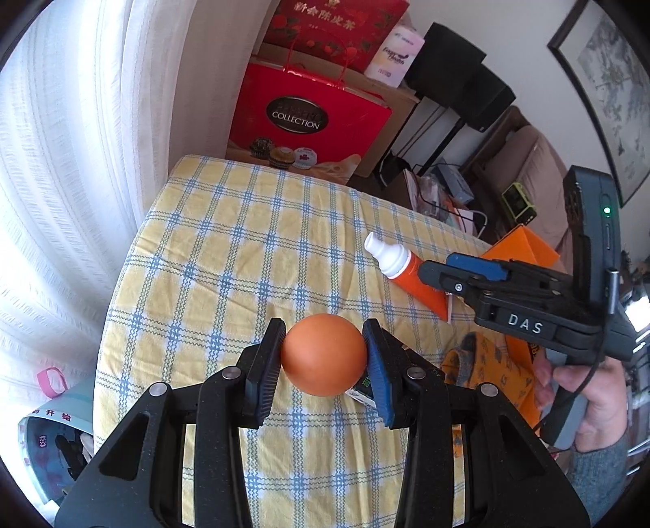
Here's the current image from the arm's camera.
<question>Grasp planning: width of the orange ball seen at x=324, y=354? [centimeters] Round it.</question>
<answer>~4 cm.</answer>
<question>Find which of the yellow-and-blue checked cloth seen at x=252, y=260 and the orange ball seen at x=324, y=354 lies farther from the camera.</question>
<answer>The yellow-and-blue checked cloth.</answer>
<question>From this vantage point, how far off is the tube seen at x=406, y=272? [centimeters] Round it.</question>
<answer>~22 cm.</answer>
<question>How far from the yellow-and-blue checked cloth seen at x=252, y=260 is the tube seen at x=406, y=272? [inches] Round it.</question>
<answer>~5 in.</answer>
